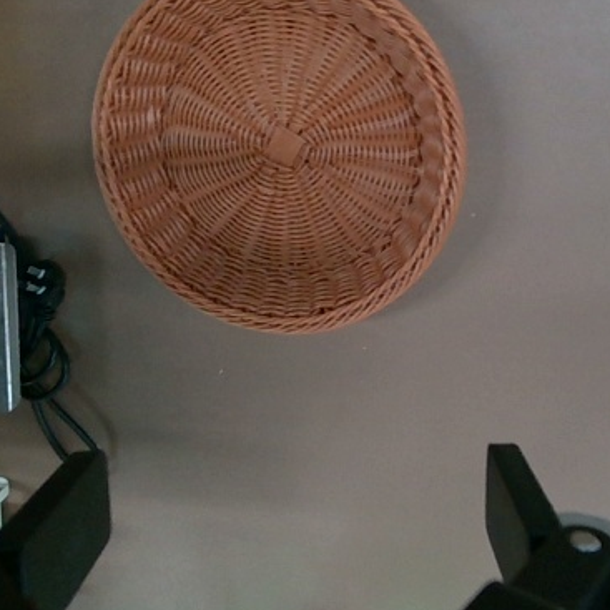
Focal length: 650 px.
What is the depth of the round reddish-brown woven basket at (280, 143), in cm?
50.7
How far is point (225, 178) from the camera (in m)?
0.546
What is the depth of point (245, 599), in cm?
68.2
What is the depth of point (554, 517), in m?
0.116
